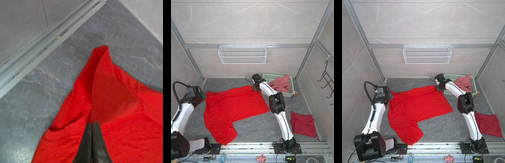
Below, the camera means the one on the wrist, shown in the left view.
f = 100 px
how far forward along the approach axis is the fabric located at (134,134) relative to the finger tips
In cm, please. 12.3 centimetres
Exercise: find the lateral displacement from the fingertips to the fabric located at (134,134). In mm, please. right: 127 millimetres
